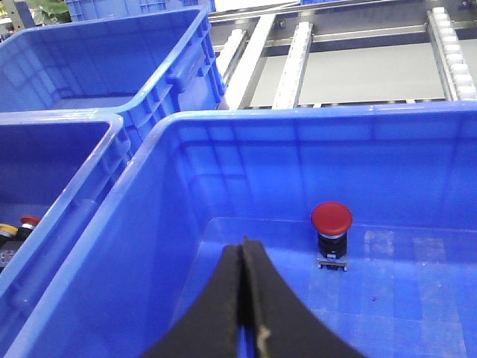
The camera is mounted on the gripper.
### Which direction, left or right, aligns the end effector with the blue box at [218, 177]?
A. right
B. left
B

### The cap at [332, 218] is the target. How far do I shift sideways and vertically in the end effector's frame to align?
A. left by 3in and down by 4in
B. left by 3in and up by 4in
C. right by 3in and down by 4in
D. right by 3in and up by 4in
C

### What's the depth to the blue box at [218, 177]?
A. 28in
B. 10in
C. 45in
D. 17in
D

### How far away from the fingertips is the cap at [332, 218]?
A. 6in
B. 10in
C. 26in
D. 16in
B

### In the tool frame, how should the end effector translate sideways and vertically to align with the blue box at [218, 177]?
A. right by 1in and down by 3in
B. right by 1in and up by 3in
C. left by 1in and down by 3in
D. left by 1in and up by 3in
C

